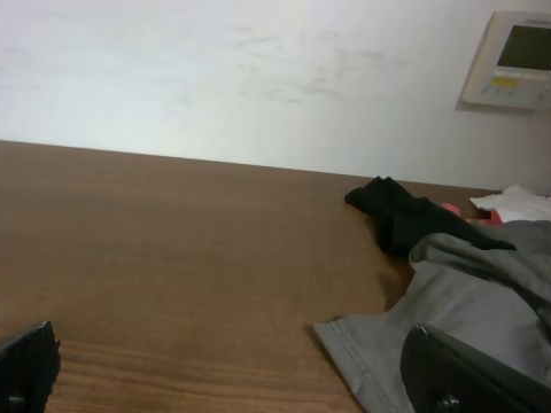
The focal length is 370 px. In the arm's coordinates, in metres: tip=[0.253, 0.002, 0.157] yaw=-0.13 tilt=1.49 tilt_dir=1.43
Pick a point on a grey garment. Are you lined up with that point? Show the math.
Grey garment: at (512, 299)
Where the gripper would land if lowered vertically: below the image
Error right in the image ≈ 0.239 m
Error up in the image ≈ 0.158 m
Image right, in the arm's axes = (cos(yaw), sin(yaw)) = (cos(-0.13), sin(-0.13)) = (0.992, -0.130)
Image up, in the arm's axes = (-sin(yaw), cos(yaw)) = (0.130, 0.992)
Move = error right * image right + error up * image up = 0.239 * (0.992, -0.130) + 0.158 * (0.130, 0.992) = (0.258, 0.126) m
Goal = tip + move = (0.253, 0.002) + (0.258, 0.126) = (0.511, 0.128) m
Length of the move = sqrt(0.258^2 + 0.126^2) = 0.287 m
Lined up (within 0.02 m)? 0.287 >= 0.02, so no
